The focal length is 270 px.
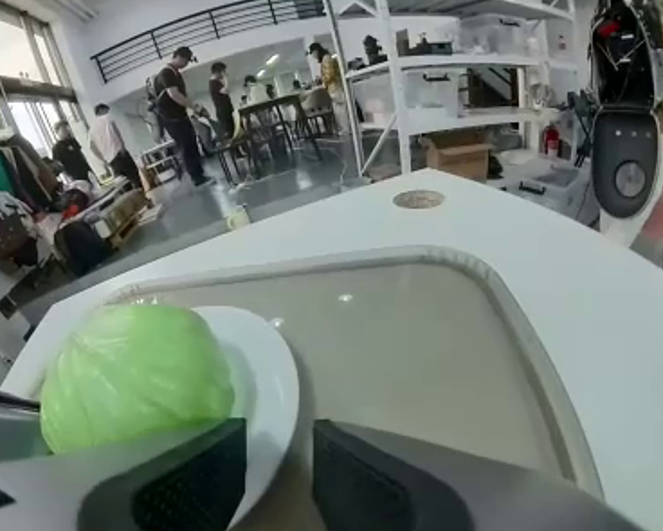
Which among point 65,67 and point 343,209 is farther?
point 65,67

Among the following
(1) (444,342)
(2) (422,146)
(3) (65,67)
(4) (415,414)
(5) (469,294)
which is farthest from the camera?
(3) (65,67)

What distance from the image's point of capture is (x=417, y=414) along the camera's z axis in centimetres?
11.0

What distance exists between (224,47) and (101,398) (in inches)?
231.12

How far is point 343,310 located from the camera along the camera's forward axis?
0.567 feet

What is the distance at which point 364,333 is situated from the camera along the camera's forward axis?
15.4 cm

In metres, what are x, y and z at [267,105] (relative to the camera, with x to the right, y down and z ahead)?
(-0.561, -1.560, 2.385)

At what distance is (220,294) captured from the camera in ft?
0.69

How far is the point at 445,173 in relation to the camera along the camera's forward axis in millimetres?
369

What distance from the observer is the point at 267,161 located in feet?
10.89

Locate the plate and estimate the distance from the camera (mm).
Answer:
(267, 382), 123 mm

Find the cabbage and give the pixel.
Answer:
[136,375]

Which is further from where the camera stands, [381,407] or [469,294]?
[469,294]

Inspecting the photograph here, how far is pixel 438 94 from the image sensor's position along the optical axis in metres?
1.44

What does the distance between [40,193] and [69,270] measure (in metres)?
0.91

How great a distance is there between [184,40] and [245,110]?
338.4 centimetres

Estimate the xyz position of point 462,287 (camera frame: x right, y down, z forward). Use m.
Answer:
(0.085, 0.013, 0.173)

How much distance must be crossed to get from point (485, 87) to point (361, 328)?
575.7 centimetres

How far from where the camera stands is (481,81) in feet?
12.97
